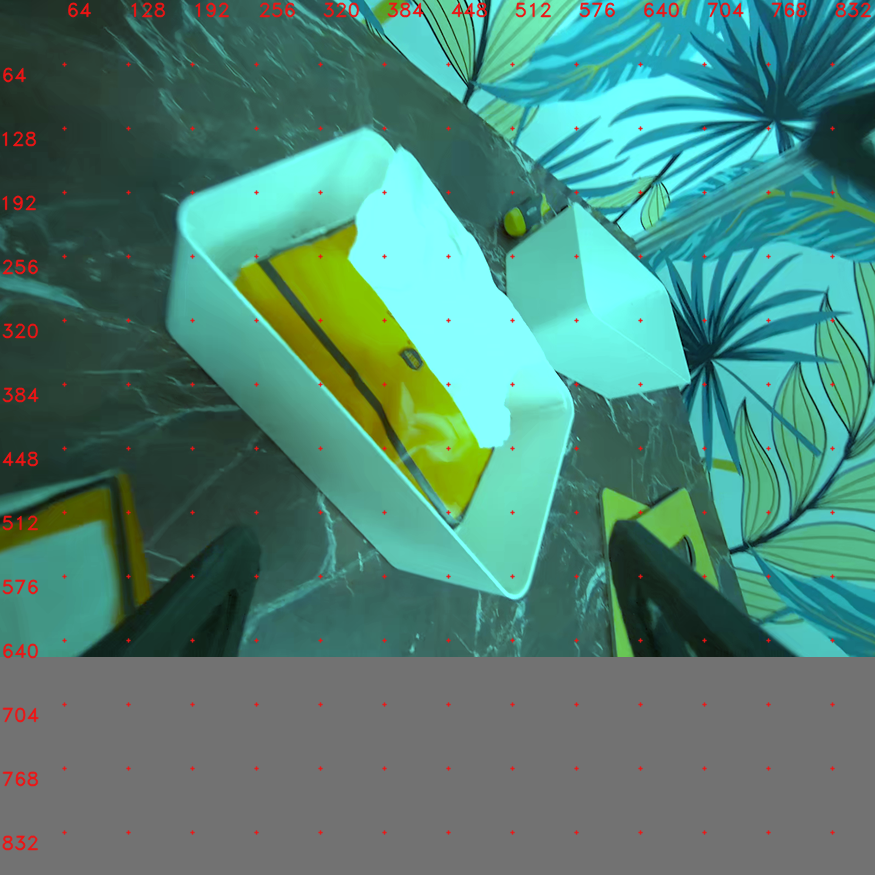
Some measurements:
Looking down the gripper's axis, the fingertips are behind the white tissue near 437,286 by 4.8 in.
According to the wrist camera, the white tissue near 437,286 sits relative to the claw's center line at 0.7 in up.
